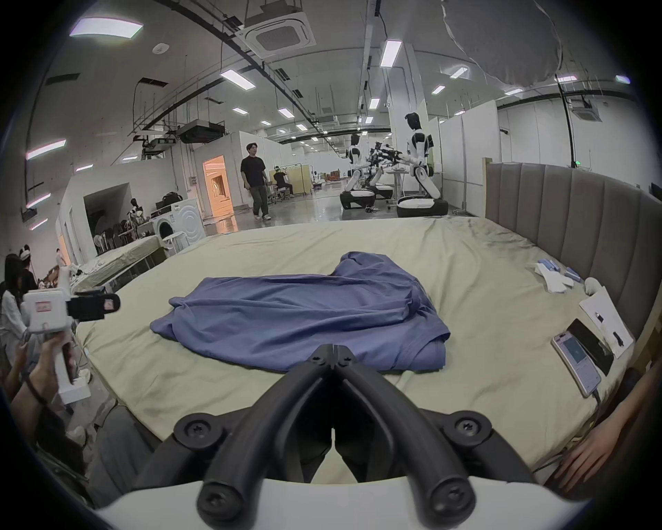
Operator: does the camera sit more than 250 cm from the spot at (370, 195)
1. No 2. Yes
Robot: 2. Yes
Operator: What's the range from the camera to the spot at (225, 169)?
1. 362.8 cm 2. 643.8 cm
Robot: 2. 643.8 cm
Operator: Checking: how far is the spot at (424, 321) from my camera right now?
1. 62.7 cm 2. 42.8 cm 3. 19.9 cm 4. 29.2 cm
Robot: 4. 29.2 cm
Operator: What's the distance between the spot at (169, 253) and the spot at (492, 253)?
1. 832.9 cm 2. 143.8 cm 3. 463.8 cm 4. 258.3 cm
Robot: 4. 258.3 cm
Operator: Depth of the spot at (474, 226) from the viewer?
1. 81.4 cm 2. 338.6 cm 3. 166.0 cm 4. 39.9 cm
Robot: 1. 81.4 cm
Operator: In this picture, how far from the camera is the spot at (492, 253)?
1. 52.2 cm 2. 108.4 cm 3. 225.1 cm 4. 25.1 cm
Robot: 1. 52.2 cm
